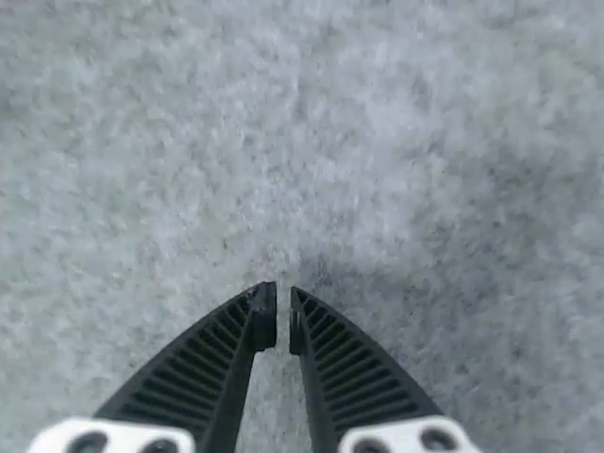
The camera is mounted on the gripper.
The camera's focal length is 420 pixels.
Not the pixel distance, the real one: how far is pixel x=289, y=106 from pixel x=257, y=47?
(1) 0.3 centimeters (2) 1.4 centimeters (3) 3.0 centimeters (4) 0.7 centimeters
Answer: (3)
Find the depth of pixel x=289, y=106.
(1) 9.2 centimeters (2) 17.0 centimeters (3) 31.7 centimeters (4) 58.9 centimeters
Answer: (2)
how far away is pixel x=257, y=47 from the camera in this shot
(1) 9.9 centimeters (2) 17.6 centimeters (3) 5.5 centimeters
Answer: (2)
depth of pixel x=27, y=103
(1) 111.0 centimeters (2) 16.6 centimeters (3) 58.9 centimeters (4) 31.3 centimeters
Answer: (2)
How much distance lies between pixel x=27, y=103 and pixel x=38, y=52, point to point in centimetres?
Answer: 2.3 centimeters
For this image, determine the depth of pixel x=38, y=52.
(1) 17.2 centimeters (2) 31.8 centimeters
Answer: (1)
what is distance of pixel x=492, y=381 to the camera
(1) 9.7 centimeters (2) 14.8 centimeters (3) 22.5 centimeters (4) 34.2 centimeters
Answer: (2)
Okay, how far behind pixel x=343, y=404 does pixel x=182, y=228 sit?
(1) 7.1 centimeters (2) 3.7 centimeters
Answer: (1)
